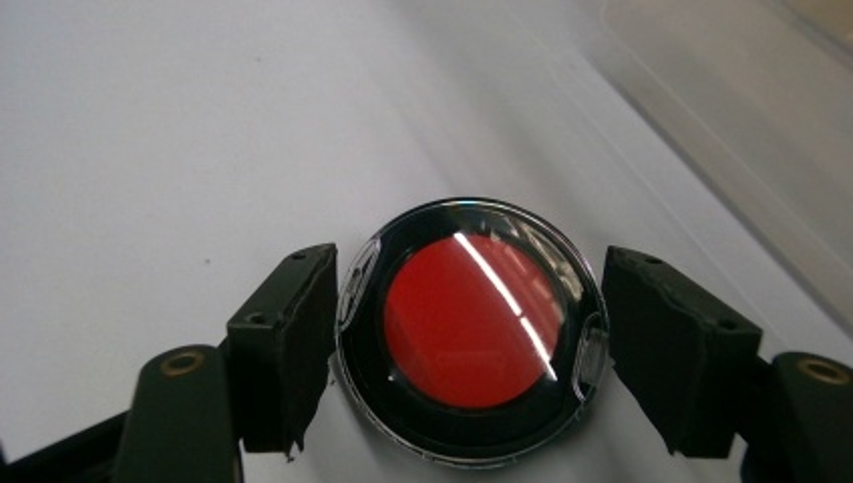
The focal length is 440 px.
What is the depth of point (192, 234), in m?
0.123
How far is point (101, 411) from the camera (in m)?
0.105
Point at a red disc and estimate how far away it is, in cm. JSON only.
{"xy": [471, 306], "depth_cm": 8.8}
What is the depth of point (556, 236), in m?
0.094
